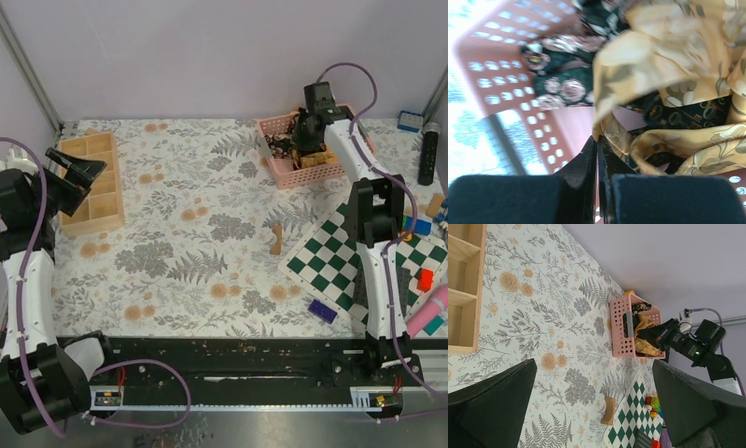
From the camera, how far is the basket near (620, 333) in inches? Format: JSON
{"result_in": 25.5}

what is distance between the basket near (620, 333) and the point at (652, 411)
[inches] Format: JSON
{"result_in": 15.6}

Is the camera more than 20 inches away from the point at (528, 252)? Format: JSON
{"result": false}

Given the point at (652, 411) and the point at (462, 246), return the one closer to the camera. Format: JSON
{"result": "point at (462, 246)"}

